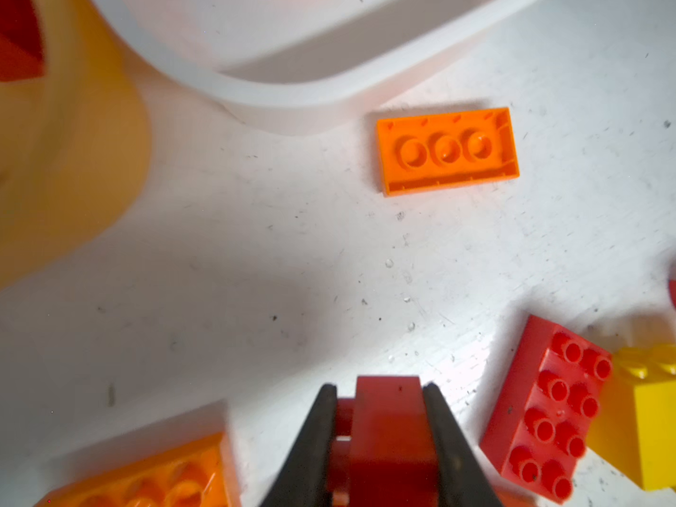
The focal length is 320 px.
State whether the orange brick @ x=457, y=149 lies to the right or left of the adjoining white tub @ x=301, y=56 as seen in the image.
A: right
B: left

A

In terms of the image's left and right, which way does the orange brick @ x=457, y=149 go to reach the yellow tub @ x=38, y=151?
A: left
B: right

A

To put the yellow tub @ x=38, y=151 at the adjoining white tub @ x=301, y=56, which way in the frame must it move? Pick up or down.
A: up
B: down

A

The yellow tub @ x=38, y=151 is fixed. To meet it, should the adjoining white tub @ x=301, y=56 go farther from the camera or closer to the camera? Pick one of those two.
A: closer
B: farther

A

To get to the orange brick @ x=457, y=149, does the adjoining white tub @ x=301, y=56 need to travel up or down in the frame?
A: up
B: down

B

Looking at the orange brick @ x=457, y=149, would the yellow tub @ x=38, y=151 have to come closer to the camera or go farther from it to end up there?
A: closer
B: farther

B

